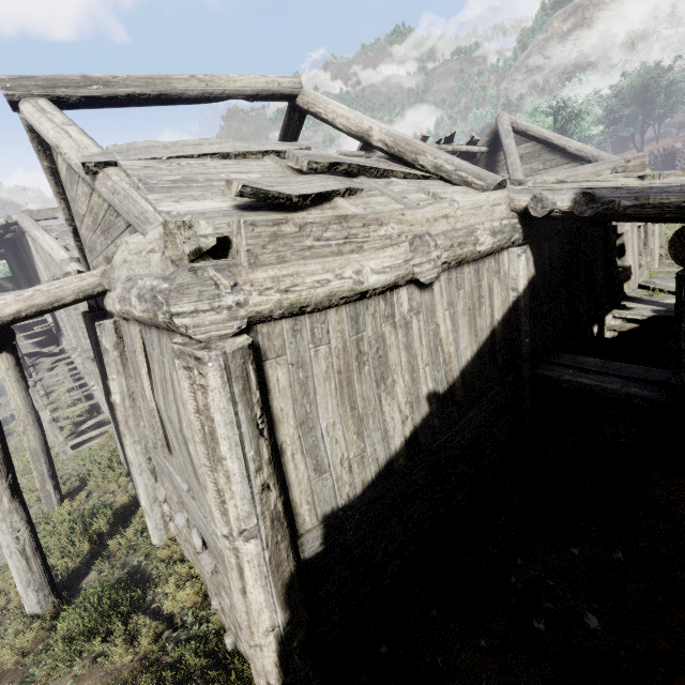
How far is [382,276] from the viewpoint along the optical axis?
3.49 meters

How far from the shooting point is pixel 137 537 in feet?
24.0

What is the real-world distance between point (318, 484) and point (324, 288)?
188 centimetres

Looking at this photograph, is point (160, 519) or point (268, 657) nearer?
point (268, 657)

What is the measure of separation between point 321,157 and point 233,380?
10.3ft

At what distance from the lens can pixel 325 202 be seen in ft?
12.3

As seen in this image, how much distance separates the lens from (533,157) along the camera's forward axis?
12.6 meters

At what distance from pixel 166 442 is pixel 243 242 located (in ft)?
10.4

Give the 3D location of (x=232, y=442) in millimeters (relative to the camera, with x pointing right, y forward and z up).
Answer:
(-798, 2490, -728)

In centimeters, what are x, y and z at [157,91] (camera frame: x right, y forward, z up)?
(-320, 593, 435)

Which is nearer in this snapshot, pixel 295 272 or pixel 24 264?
pixel 295 272

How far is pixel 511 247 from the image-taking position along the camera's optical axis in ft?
17.5

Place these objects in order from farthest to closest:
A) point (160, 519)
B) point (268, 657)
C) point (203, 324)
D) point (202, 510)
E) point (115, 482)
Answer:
point (115, 482) > point (160, 519) > point (202, 510) > point (268, 657) > point (203, 324)

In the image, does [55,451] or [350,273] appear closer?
[350,273]

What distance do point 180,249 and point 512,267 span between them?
477 cm

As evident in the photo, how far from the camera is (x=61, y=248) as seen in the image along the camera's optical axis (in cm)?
1266

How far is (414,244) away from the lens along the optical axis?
3795mm

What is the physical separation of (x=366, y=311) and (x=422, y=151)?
146 inches

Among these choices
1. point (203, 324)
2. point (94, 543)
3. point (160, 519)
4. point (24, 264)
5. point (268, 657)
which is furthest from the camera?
point (24, 264)

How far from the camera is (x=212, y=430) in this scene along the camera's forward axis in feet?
8.14

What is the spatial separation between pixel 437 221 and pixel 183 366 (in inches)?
131

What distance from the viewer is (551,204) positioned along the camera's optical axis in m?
4.71

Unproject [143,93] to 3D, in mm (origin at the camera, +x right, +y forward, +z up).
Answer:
(-3383, 5836, 4240)
